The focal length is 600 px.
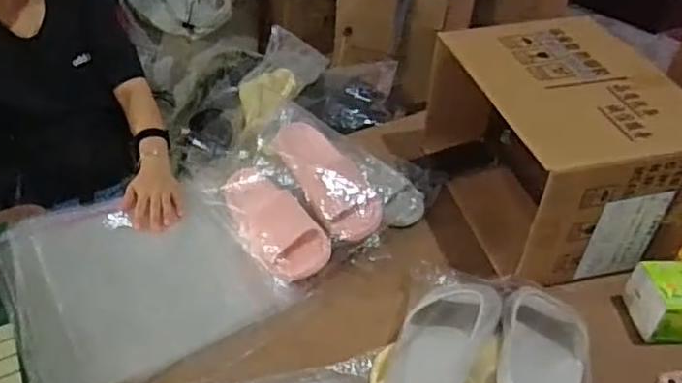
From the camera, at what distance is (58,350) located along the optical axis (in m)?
0.77

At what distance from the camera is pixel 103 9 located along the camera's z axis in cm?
115.9

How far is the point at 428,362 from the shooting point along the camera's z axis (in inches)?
27.82

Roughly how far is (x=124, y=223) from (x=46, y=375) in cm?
29.7

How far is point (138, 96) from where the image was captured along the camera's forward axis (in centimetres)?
114.7

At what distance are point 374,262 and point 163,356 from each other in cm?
33.9

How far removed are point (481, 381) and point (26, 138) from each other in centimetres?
97.9

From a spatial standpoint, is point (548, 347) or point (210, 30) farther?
point (210, 30)

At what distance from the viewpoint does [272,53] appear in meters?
1.34

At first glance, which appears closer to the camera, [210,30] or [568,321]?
[568,321]

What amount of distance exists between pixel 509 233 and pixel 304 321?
1.165ft

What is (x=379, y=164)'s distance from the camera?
970 millimetres

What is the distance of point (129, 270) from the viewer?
88.9 cm

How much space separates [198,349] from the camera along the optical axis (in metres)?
0.80

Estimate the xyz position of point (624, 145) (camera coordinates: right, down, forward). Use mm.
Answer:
(354, -56, 774)

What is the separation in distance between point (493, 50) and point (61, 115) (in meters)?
0.83

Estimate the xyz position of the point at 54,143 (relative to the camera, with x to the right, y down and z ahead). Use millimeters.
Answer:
(-581, -96, 1204)

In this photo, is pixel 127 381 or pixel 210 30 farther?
pixel 210 30

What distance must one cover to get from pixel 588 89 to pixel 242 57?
2.775ft

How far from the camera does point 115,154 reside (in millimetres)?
1251

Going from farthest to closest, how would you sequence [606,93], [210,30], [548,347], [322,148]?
1. [210,30]
2. [322,148]
3. [606,93]
4. [548,347]

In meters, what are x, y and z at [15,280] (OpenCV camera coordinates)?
(-0.478, 0.132, 0.859)

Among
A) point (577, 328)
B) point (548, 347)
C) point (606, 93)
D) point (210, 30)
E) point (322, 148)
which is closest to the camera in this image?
point (548, 347)
